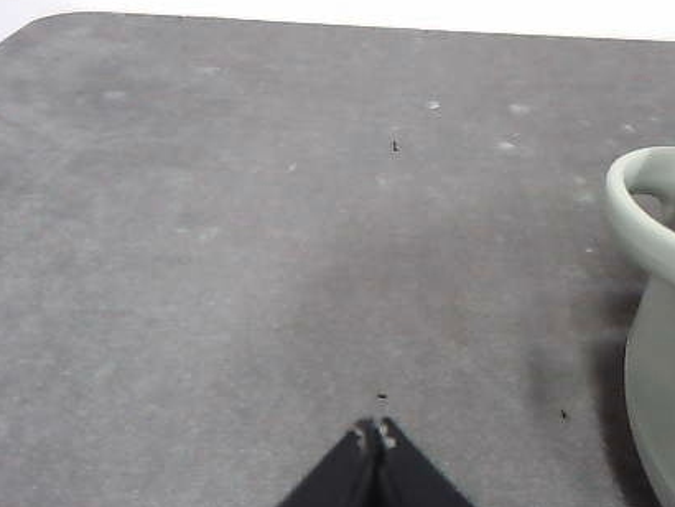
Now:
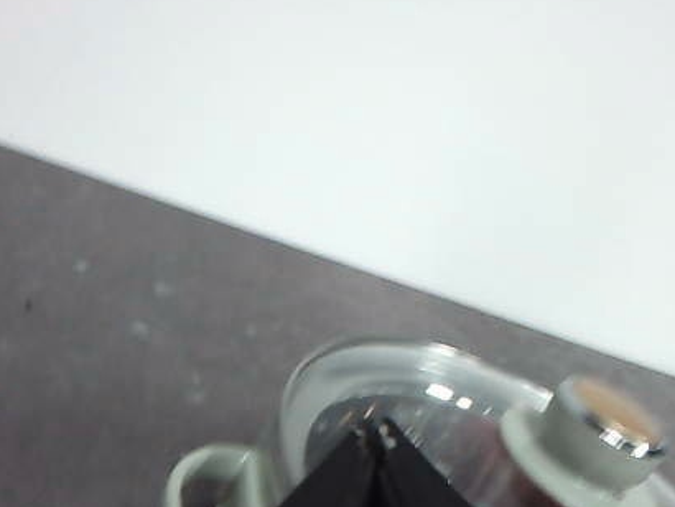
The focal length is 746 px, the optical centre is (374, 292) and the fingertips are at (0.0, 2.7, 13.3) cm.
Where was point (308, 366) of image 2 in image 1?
out of view
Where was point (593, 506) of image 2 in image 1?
out of view
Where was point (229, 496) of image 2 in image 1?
out of view
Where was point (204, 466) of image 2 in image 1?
[643, 171]
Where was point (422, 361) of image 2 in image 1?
out of view
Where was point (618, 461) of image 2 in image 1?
out of view
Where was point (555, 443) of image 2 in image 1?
out of view
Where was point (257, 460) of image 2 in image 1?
out of view
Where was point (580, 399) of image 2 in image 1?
out of view
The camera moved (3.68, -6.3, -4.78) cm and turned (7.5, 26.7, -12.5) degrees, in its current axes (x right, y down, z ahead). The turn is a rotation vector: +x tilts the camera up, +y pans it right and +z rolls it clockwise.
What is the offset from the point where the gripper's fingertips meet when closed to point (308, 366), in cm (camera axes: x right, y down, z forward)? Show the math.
In image 1: out of view, so can't triangulate
Depth ≈ 32.3 cm
Right of the camera = (x - centre x) × depth / focal length = (308 - 374) × 32.3 / 746 = -2.9 cm
Down from the camera = (y - centre y) × depth / focal length = (366 - 292) × 32.3 / 746 = 3.2 cm
Offset = (right, down, depth) - fingertips = (-2.9, 3.2, 32.3) - (0.0, 2.7, 13.3) = (-2.9, 0.5, 19.0) cm
Between the fingers? no
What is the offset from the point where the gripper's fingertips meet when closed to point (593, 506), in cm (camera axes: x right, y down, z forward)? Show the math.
In image 1: out of view, so can't triangulate
Depth ≈ 26.9 cm
Right of the camera = (x - centre x) × depth / focal length = (593 - 374) × 26.9 / 746 = 7.9 cm
Down from the camera = (y - centre y) × depth / focal length = (506 - 292) × 26.9 / 746 = 7.7 cm
Offset = (right, down, depth) - fingertips = (7.9, 7.7, 26.9) - (0.0, 2.7, 13.3) = (7.9, 5.0, 13.6) cm
Between the fingers? no
